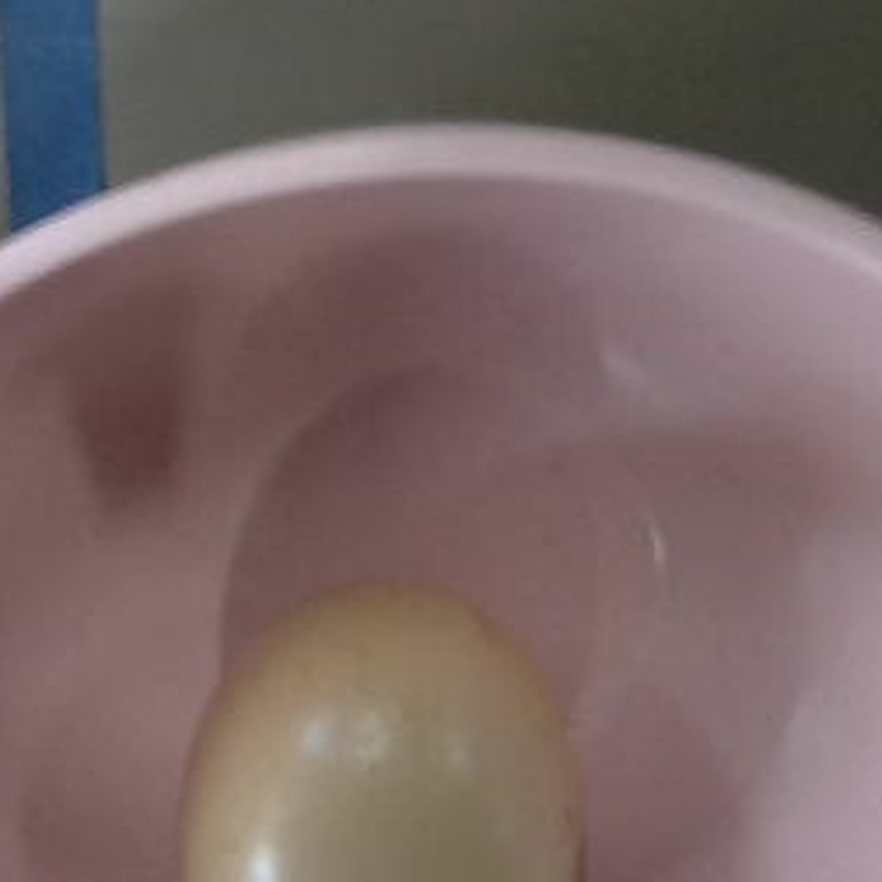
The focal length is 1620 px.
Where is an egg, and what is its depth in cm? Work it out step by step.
Pixel: (383, 789)
Edge pixels: (183, 841), (579, 841)
Size in the image = 579 - 183 = 396 px
Physical size: about 4.3 cm
Depth = focal length * physical size / size in the image = 1620 * 4.3 / 396 = 17.6 cm
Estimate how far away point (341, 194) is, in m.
0.120
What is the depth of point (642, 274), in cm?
14.4
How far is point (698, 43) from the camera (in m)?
0.167
